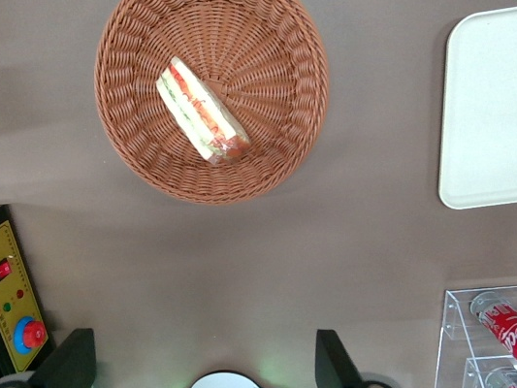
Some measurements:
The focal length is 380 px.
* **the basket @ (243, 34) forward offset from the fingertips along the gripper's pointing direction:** 35.9 cm
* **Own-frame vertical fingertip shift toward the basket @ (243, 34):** up
